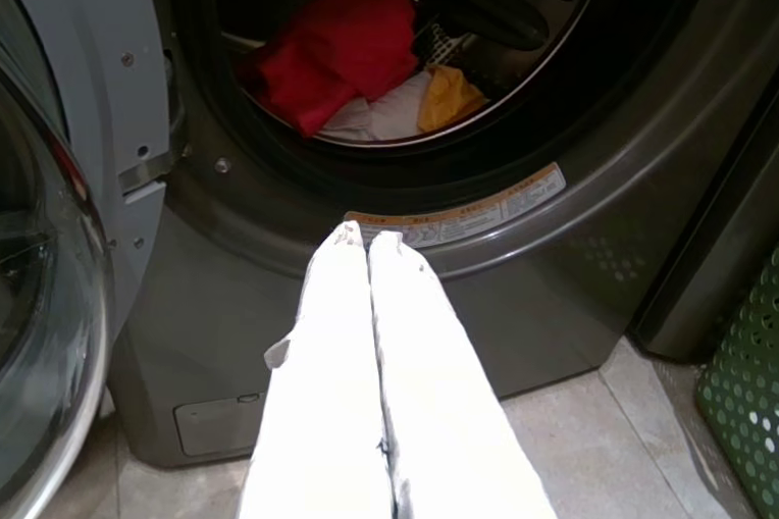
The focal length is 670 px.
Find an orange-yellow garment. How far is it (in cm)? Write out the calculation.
Location: (452, 98)
Opposite edges: (423, 96), (477, 108)
Span in the image = √((477 - 423)² + (108 - 96)²) = 55 px
True span ≈ 5.9 cm
Distance = focal length · true span / span in the image = 670 · 5.9 / 55 = 71.9 cm
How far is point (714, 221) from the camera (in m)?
0.77
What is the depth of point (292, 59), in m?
0.65
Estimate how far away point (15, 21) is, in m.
0.31
